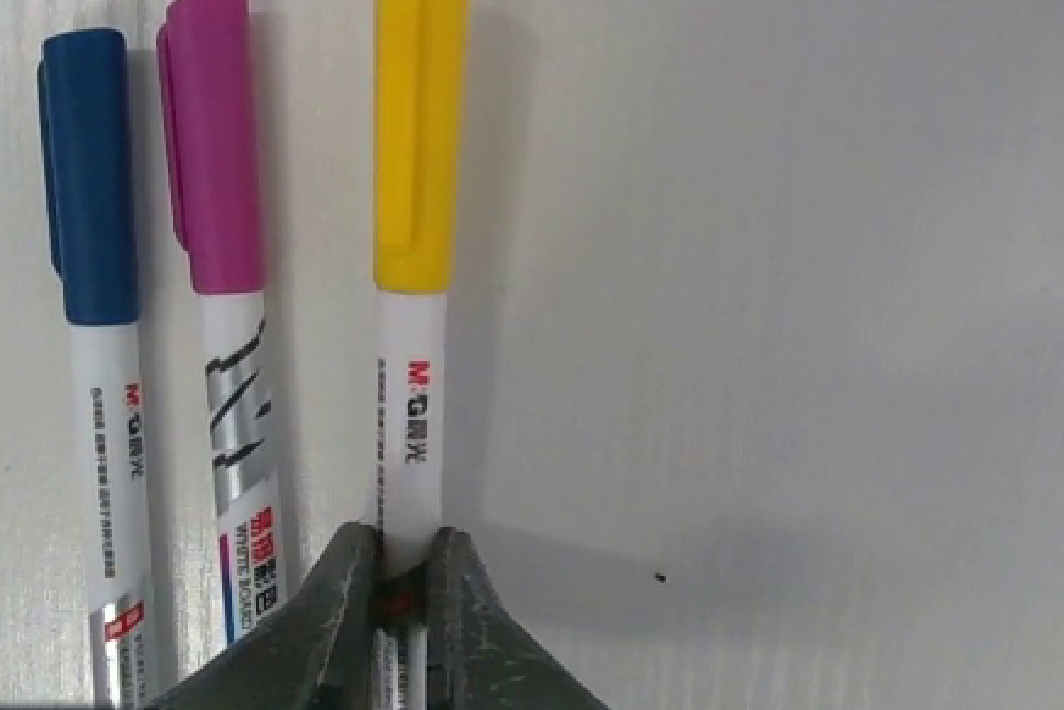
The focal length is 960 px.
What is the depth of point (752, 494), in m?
0.15
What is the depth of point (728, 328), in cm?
14.5
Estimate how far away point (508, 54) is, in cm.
13.9
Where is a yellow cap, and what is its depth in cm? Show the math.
Pixel: (420, 6)
Edges: (377, 131), (460, 131)
Span in pixels = 460 − 377 = 83 px
Physical span ≈ 1.1 cm
Depth = focal length × physical span ÷ span in pixels = 960 × 1.1 ÷ 83 = 12.7 cm
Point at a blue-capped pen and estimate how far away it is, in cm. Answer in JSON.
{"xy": [84, 123], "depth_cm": 13.6}
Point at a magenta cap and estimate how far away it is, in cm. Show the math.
Pixel: (203, 37)
Edges: (166, 145), (254, 139)
Span in pixels = √((254 − 166)² + (145 − 139)²) = 88 px
Physical span ≈ 1.3 cm
Depth = focal length × physical span ÷ span in pixels = 960 × 1.3 ÷ 88 = 14.2 cm
